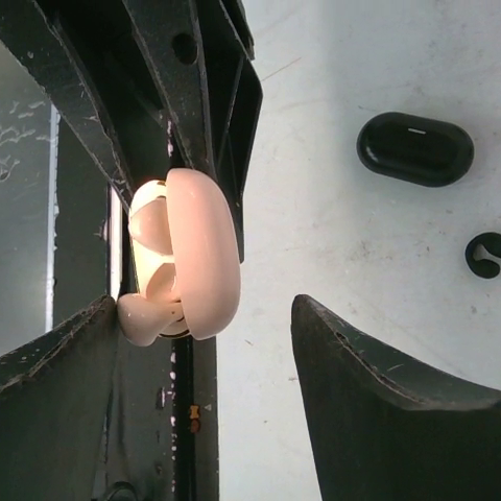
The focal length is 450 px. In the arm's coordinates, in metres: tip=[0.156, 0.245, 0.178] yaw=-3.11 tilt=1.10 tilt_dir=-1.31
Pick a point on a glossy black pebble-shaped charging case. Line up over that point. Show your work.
Glossy black pebble-shaped charging case: pixel (414, 148)
Where the gripper would land: (203, 305)
Gap right in the picture ~ 0.071 m
Gap up in the picture ~ 0.097 m
Picture right, in the arm's axes = (cos(yaw), sin(yaw)) = (cos(-3.11), sin(-3.11)) = (-1.000, -0.032)
Picture up, in the arm's axes = (-sin(yaw), cos(yaw)) = (0.032, -1.000)
Move = gap right * picture right + gap up * picture up = 0.071 * (-1.000, -0.032) + 0.097 * (0.032, -1.000) = (-0.068, -0.099) m
New position = tip + move = (0.156, 0.245) + (-0.068, -0.099) = (0.088, 0.146) m
Length of the move = sqrt((-0.068)**2 + (-0.099)**2) = 0.120 m
Lined up before moving (within 0.02 m)? 0.120 >= 0.02, so no
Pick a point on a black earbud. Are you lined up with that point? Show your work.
Black earbud: pixel (498, 244)
Where the gripper would land: (203, 305)
Gap right in the picture ~ 0.110 m
Gap up in the picture ~ 0.038 m
Picture right, in the arm's axes = (cos(yaw), sin(yaw)) = (cos(-3.11), sin(-3.11)) = (-1.000, -0.032)
Picture up, in the arm's axes = (-sin(yaw), cos(yaw)) = (0.032, -1.000)
Move = gap right * picture right + gap up * picture up = 0.110 * (-1.000, -0.032) + 0.038 * (0.032, -1.000) = (-0.109, -0.042) m
New position = tip + move = (0.156, 0.245) + (-0.109, -0.042) = (0.047, 0.203) m
Length of the move = sqrt((-0.109)**2 + (-0.042)**2) = 0.117 m
Lined up (within 0.02 m)? 0.117 >= 0.02, so no
